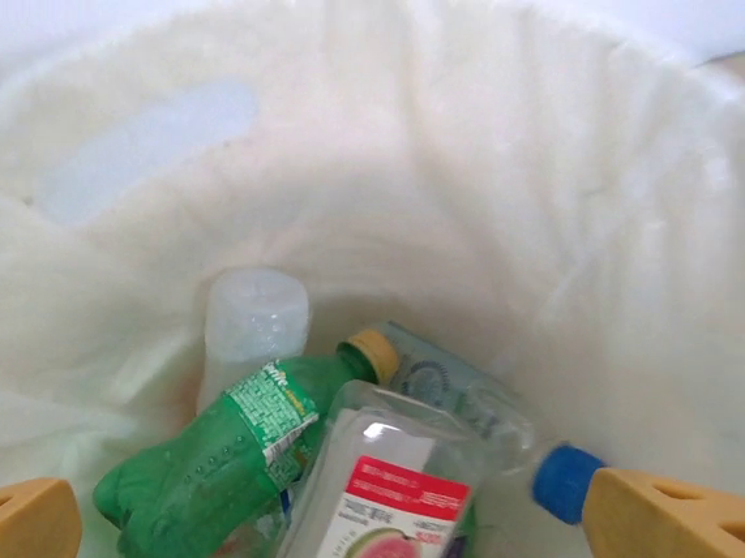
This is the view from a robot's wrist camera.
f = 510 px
Cutting away the image from the bottom up, is the tan cap at (369,350) gone before the pale bag liner? yes
Does the right side of the frame lie nearer to the blue cap at (565,481) than the left side does? yes
If I crop a thin strip at a time from the right side, which of the tan cap at (369,350) or the pale bag liner stays in the picture longer? the tan cap
Which of the gripper's sides, right or left, faces away from the pale bag liner from the wrist camera's view? left
During a left-to-right gripper sweep in the camera's view, is the blue cap at (565,481) reached before or after the gripper's present spot? after
Treated as a south-up map, would the pale bag liner lie to the north of the crumpled green bottle at (212,471)? no
